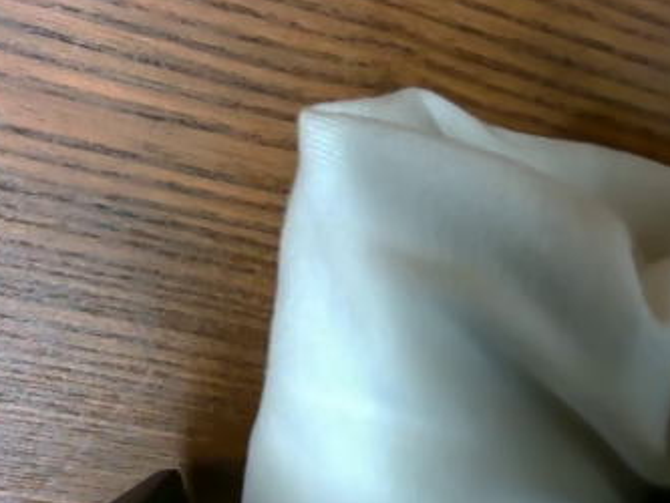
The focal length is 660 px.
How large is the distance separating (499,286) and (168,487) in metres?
0.053

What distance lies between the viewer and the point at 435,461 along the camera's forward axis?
0.077 m

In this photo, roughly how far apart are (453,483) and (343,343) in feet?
0.071

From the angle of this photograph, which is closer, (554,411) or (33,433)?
(554,411)

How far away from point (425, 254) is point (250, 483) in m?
0.041

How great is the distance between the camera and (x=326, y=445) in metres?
0.081

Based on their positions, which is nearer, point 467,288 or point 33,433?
point 467,288

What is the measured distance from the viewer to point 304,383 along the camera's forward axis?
8.2 cm

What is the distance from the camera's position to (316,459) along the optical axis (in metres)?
0.082

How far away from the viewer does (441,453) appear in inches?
3.02

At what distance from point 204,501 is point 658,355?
7.2 centimetres

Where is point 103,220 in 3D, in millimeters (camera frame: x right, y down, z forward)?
(-30, -4, 91)

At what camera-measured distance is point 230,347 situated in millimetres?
97

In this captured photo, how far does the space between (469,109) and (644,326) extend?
0.120 ft

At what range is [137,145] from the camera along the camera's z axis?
0.088 meters

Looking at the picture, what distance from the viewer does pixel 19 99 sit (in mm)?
86

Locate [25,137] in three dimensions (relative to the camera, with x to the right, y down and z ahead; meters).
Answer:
(-0.038, -0.014, 0.088)

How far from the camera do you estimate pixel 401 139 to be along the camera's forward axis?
0.253 ft

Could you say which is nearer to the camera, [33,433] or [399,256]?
[399,256]

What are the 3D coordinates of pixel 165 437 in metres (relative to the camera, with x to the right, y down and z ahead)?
(-0.025, 0.028, 0.101)

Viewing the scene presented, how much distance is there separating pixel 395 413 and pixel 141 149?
0.153 ft
